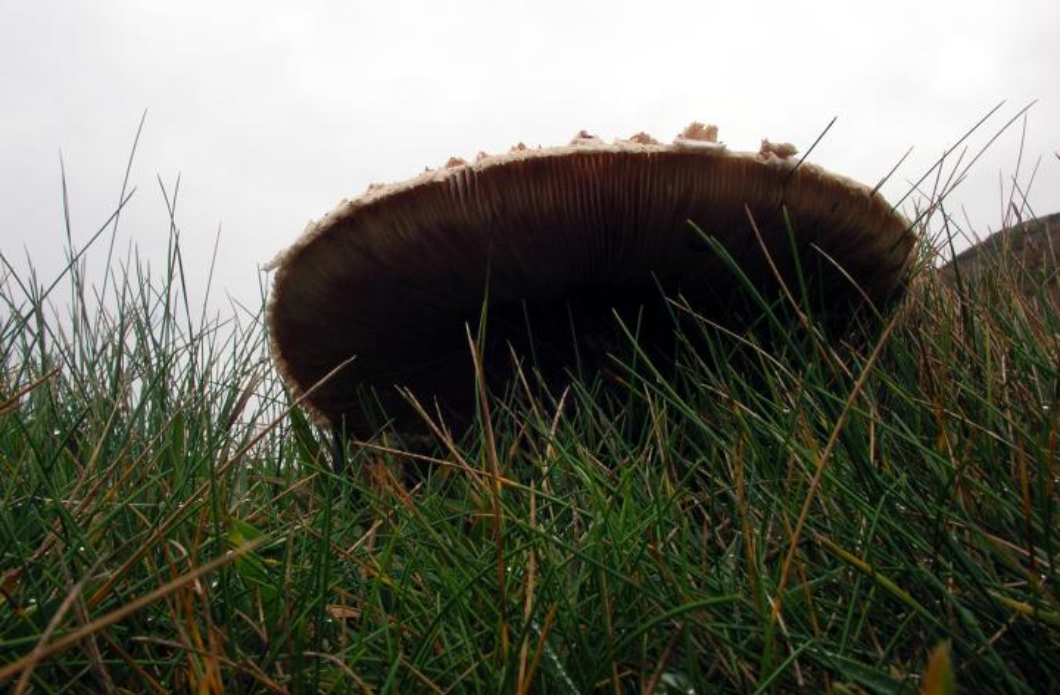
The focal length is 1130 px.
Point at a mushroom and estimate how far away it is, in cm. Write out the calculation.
Position in the image: (555, 261)
Opposite edges: (268, 323), (878, 195)
Size in pixels = √((878 - 268)² + (323 - 195)²) = 623 px
Physical size ≈ 19.0 cm
Distance = focal length × physical size / size in pixels = 1130 × 19.0 / 623 = 34.5 cm
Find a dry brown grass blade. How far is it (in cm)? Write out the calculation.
Position in the image: (493, 482)
Opposite edges: (467, 326), (505, 658)
Size in pixels = √((505 - 467)² + (658 - 326)²) = 334 px
Physical size ≈ 5.9 cm
Distance = focal length × physical size / size in pixels = 1130 × 5.9 / 334 = 20.0 cm
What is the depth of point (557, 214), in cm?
32.2
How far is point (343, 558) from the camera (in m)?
0.241
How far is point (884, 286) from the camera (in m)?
0.360
